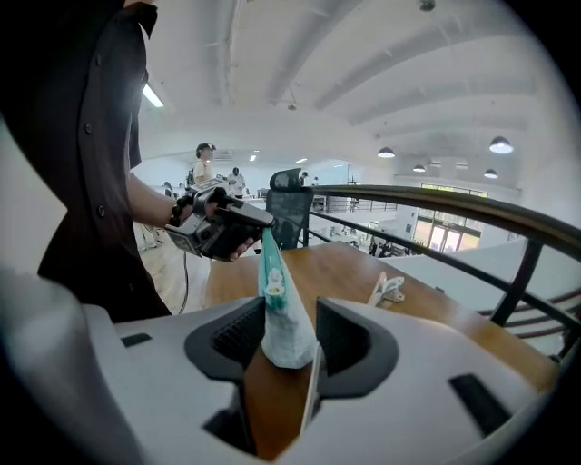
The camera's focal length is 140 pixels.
How far is the spot at pixel <356, 294> from me, looking through this camera? Reply in plain English.
Estimated at 31.5 cm.

The spot at pixel <239, 210> or the spot at pixel <276, 136>, which one's closer? Reply in plain English.
It's the spot at pixel <239, 210>.

What's the distance from my viewpoint to the spot at pixel <300, 104>? Reply in plain English.
About 335.7 cm.

Along the viewing direction, how far away is the spot at pixel <319, 133>? Reply in plain English.
Looks like 418.4 cm.

